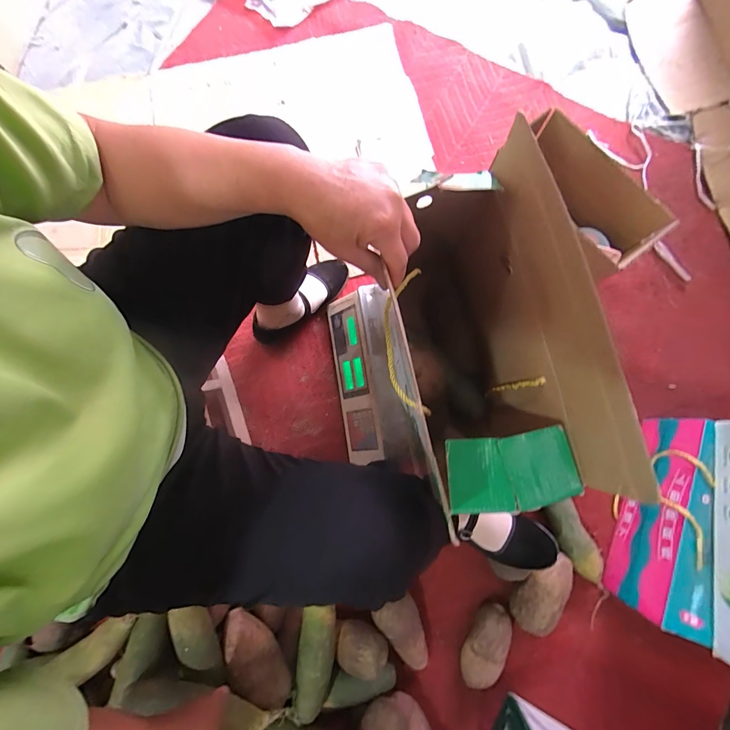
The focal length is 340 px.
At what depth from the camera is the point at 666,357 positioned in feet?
2.40

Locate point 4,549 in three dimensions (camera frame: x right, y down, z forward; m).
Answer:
(-0.178, 0.091, 0.169)

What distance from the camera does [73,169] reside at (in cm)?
26.0

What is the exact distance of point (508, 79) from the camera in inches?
33.90

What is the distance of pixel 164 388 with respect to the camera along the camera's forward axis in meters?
0.34

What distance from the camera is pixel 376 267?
0.30 meters

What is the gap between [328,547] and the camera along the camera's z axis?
0.30 m

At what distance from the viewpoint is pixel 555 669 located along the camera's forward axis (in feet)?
2.08

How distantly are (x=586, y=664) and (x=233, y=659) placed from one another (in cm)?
61.7

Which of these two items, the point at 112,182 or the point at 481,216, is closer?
the point at 112,182

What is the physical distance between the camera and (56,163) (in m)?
0.25

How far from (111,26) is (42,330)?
1.23 metres

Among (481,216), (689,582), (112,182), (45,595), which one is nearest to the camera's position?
(45,595)

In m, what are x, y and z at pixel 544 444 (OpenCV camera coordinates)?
(0.178, 0.079, 0.342)

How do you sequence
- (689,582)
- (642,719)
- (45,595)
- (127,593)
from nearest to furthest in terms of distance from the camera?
(45,595) < (127,593) < (689,582) < (642,719)

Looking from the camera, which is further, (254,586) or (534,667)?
(534,667)

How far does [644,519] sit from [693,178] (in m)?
0.77

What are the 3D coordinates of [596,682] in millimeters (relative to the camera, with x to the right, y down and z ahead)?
(413, 566, 612)

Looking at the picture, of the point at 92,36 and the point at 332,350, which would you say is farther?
the point at 92,36

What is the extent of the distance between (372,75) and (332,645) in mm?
1231

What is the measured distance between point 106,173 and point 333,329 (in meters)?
0.47

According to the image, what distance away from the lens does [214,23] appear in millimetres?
904

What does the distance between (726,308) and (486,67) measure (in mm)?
804
